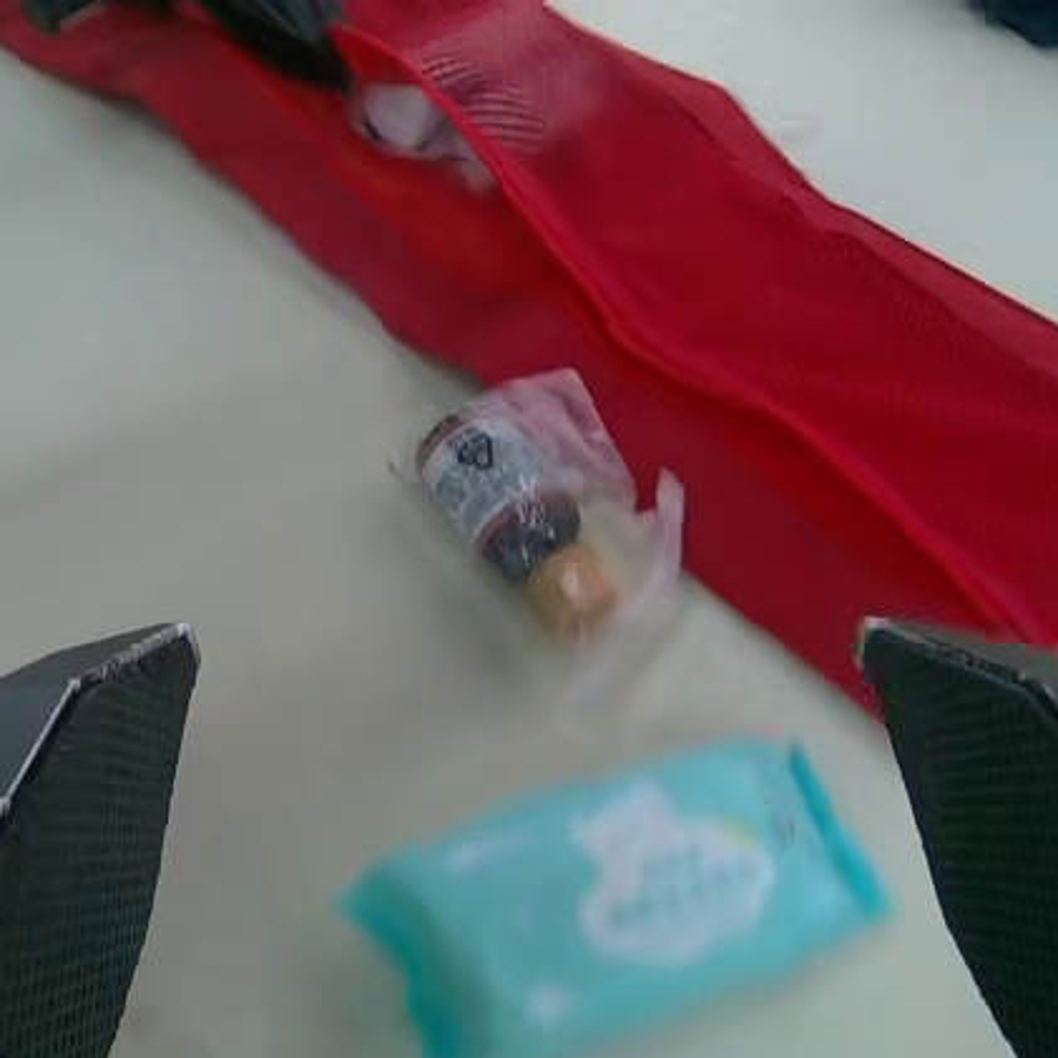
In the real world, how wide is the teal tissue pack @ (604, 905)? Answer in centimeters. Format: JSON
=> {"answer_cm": 4.7}
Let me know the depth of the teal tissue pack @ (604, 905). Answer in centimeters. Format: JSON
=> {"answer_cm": 18.0}
